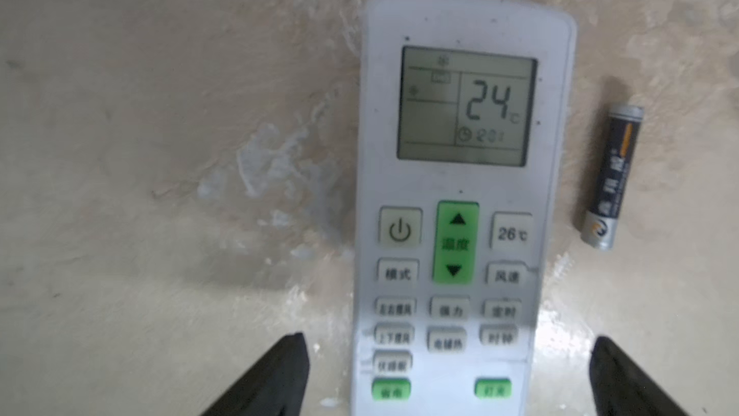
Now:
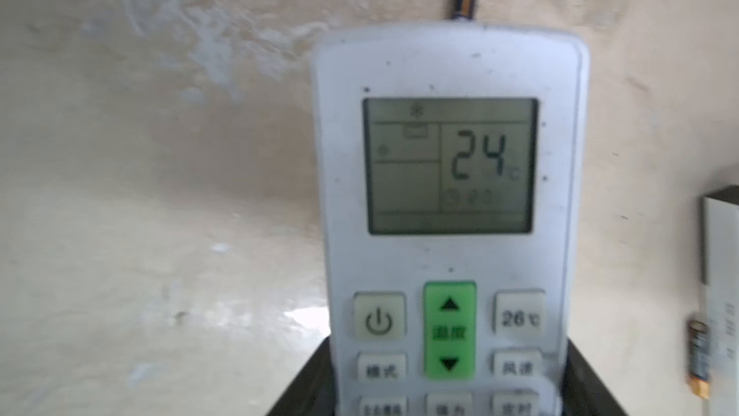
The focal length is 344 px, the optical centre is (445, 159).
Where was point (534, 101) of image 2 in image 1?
moved
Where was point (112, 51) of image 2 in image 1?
[225, 213]
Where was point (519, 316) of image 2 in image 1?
moved
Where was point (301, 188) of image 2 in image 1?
hidden
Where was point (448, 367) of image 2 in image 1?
moved
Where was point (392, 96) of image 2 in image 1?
moved
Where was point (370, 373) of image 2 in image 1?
moved
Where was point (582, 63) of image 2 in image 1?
moved
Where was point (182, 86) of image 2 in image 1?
[293, 245]
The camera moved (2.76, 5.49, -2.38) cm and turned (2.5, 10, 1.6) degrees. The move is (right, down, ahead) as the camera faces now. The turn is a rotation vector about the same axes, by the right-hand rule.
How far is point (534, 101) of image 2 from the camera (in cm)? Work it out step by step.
Match in image 1: it moved, so can't triangulate
Depth ≈ 6.6 cm
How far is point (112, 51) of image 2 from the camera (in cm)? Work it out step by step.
Match in image 1: (225, 213)
Lens distortion: small
With the camera's turn undone = (225, 213) rotated by (-2.5, -10, -1.6) degrees = (128, 246)
Parallax in y = 246 − 51 = 195 px
Pixels from centre = 246 − 159 = 87 px
Depth = (focal length × move down − pixels from centre × move ahead) / parallax = (344 × 5.49 − 87 × (-2.38)) / 195 = (1888.56 − (-207.06)) / 195 = 2095.62 / 195 = 10.7 cm
